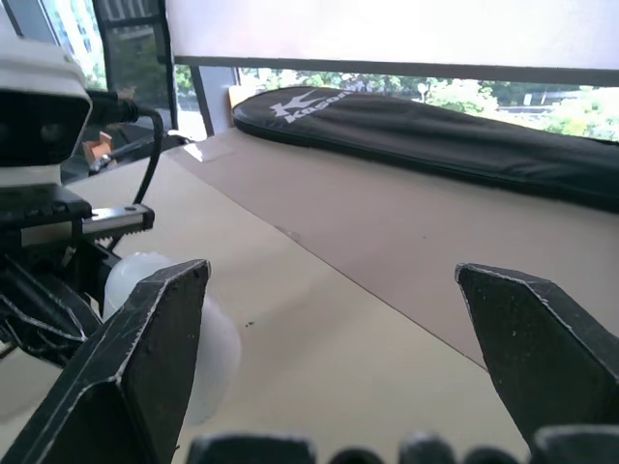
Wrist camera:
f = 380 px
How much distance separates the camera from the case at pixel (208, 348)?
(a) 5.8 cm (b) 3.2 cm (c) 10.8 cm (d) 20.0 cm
(c)

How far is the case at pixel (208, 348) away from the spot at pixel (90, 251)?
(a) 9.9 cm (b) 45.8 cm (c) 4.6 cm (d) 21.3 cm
(a)

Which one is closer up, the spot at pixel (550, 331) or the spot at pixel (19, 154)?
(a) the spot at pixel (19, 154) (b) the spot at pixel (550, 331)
(b)

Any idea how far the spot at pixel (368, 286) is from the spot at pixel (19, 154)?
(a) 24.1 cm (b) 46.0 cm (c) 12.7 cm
(a)

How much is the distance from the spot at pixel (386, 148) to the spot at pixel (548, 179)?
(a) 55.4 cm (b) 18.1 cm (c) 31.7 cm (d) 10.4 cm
(b)

